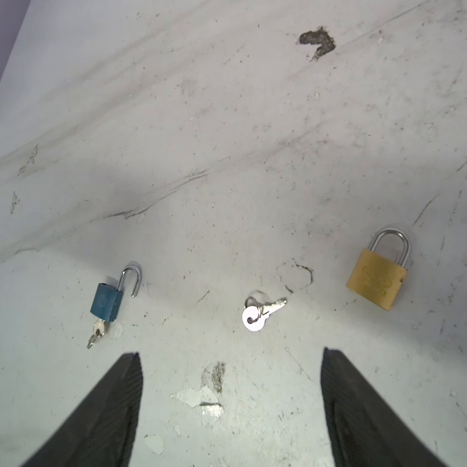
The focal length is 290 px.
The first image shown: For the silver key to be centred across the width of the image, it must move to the right.
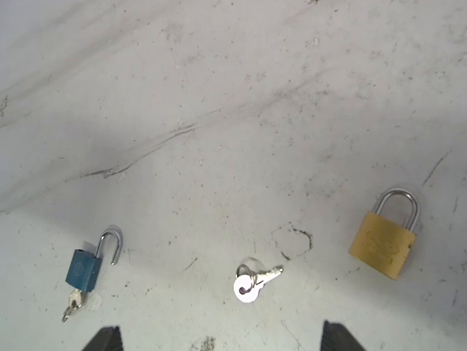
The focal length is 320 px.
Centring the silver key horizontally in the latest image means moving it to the right.
